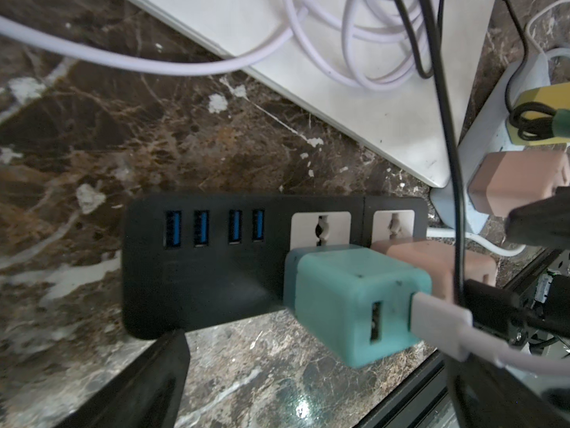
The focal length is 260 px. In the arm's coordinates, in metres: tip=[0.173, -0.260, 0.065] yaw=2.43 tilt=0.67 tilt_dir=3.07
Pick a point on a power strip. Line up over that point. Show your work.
Power strip: at (207, 248)
Spot straight below the gripper: (313, 345)
Offset right in the image ≈ -0.030 m
Offset up in the image ≈ 0.032 m
Image right, in the arm's axes = (cos(yaw), sin(yaw)) = (cos(2.43), sin(2.43)) = (-0.757, 0.653)
Image up, in the arm's axes = (-sin(yaw), cos(yaw)) = (-0.653, -0.757)
Move = offset right × image right + offset up × image up = -0.030 × (-0.757, 0.653) + 0.032 × (-0.653, -0.757) = (0.002, -0.044) m
Target = tip + move = (0.173, -0.260) + (0.002, -0.044) = (0.175, -0.304) m
Length of the move = √(0.002² + (-0.044)²) = 0.044 m
Lined up already (within 0.02 m)? 0.044 ≥ 0.02, so no
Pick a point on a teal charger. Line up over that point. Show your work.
Teal charger: at (351, 288)
Spot straight below the gripper: (313, 345)
Offset right in the image ≈ 0.005 m
Offset up in the image ≈ 0.024 m
Image right, in the arm's axes = (cos(yaw), sin(yaw)) = (cos(2.43), sin(2.43)) = (-0.757, 0.653)
Image up, in the arm's axes = (-sin(yaw), cos(yaw)) = (-0.653, -0.757)
Move = offset right × image right + offset up × image up = 0.005 × (-0.757, 0.653) + 0.024 × (-0.653, -0.757) = (-0.019, -0.015) m
Target = tip + move = (0.173, -0.260) + (-0.019, -0.015) = (0.154, -0.275) m
Length of the move = √((-0.019)² + (-0.015)²) = 0.024 m
Lined up already (within 0.02 m)? 0.024 ≥ 0.02, so no
